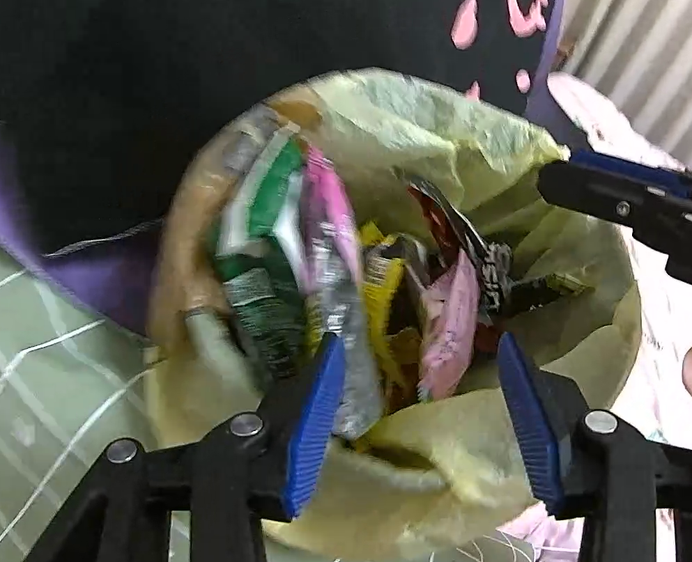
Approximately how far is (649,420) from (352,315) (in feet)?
2.168

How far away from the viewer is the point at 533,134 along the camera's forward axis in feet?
0.713

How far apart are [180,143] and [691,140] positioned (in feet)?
6.739

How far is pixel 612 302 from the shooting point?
0.177 m

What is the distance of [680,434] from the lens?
0.548m

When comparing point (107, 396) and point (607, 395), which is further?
point (107, 396)

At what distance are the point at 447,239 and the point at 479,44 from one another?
397 mm

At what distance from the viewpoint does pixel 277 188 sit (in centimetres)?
16.6

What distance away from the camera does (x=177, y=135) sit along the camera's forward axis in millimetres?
202

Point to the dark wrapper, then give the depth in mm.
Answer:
(493, 270), 223 mm

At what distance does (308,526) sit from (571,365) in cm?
13.4

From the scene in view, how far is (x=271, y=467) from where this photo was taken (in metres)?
0.078

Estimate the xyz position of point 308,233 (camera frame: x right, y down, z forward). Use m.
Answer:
(-0.014, -0.018, 0.162)

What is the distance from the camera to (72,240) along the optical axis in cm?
20.2

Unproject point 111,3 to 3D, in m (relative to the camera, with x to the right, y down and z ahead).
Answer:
(-0.111, -0.116, 0.140)

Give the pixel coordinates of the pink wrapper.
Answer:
(448, 333)

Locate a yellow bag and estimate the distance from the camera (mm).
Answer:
[493, 131], 220 mm

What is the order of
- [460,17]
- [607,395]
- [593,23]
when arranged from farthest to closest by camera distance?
[593,23] → [460,17] → [607,395]

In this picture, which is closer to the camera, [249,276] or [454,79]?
[249,276]

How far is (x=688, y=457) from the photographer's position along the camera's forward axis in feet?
0.207
